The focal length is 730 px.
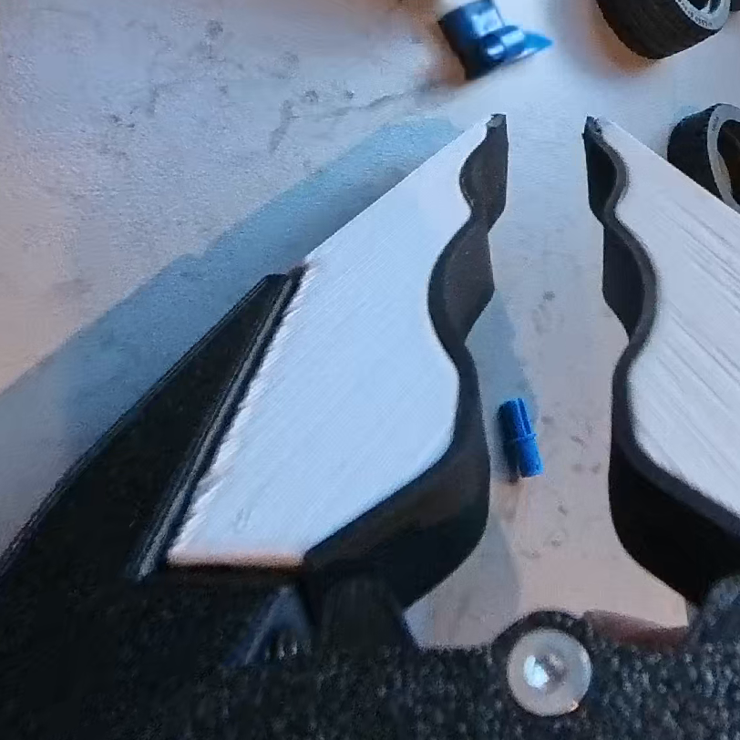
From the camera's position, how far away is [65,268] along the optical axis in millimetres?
118

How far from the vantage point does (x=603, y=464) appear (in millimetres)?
174

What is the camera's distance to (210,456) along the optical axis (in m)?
0.081

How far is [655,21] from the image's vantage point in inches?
7.15

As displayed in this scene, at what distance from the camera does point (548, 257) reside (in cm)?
17.0
